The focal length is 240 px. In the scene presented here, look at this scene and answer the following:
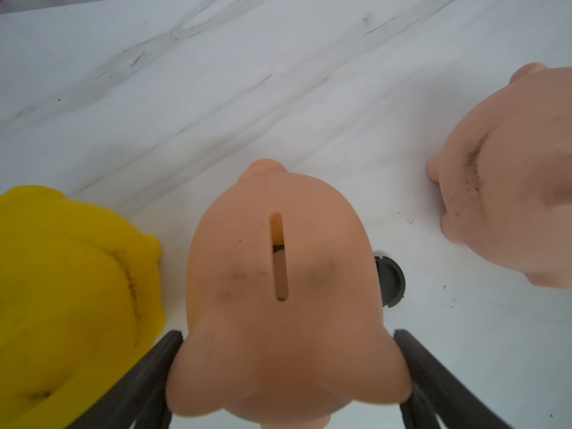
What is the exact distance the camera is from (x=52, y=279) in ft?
0.341

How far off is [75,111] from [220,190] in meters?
0.158

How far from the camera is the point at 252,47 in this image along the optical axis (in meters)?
0.235

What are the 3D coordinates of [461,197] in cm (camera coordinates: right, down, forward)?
(11.1, -1.0, 15.0)

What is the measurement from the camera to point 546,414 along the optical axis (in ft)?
0.538

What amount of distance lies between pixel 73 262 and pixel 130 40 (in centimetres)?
23.2

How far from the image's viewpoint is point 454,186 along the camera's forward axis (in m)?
0.154

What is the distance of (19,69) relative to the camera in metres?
0.234

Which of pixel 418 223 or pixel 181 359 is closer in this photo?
pixel 181 359

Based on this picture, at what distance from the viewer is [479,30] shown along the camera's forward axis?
23.8cm

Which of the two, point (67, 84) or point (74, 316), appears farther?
point (67, 84)

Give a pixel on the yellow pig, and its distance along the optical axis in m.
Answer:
(48,282), 0.103 m

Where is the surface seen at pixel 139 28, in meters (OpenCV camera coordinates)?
(-0.150, -0.178, 0.242)

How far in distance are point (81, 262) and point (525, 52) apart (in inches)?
15.46

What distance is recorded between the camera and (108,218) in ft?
0.452

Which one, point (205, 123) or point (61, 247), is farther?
point (205, 123)

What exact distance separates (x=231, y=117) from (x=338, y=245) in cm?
17.1

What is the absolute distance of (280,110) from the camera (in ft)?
0.719
